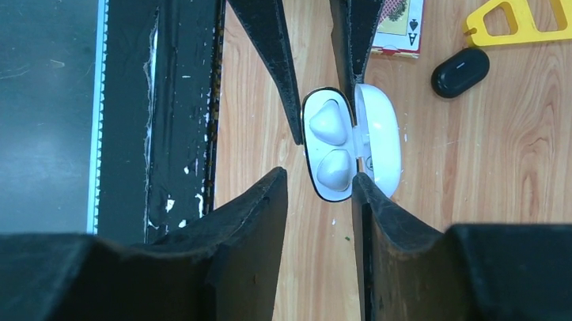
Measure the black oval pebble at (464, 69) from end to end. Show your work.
Physical span ~ 6.5 cm
Endpoints: (434, 89), (486, 55)
Apparent span = sqrt((486 - 434)**2 + (89 - 55)**2) = 62 px
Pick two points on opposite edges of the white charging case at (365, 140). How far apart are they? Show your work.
Physical span ~ 4.0 cm
Endpoints: (305, 146), (399, 137)
Apparent span = sqrt((399 - 305)**2 + (146 - 137)**2) = 94 px
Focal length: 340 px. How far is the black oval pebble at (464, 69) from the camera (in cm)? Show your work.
Depth = focal length * physical span / apparent span = 340 * 6.5 / 62 = 35.6 cm
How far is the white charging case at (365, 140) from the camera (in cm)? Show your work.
Depth = focal length * physical span / apparent span = 340 * 4.0 / 94 = 14.5 cm
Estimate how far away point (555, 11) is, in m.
0.376
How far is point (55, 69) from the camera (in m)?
0.373
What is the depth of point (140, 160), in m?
0.377
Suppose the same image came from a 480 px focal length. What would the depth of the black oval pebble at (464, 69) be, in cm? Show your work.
Depth = focal length * physical span / apparent span = 480 * 6.5 / 62 = 50.3 cm
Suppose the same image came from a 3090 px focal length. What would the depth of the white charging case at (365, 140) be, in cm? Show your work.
Depth = focal length * physical span / apparent span = 3090 * 4.0 / 94 = 131.5 cm
